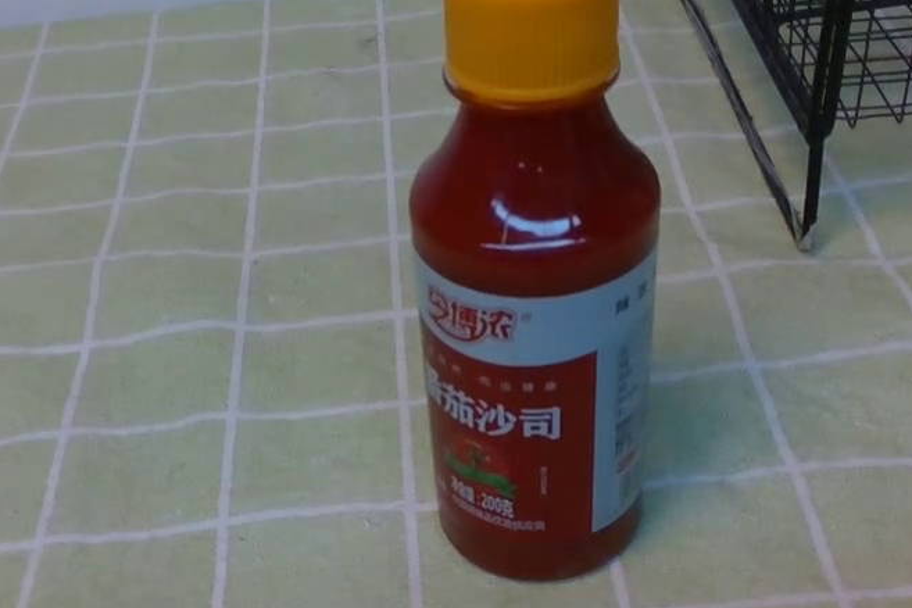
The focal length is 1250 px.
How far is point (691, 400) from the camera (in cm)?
33.4
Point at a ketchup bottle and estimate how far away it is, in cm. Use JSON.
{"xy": [536, 197], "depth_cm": 23.2}
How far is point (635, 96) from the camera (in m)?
0.45
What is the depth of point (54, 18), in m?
0.55
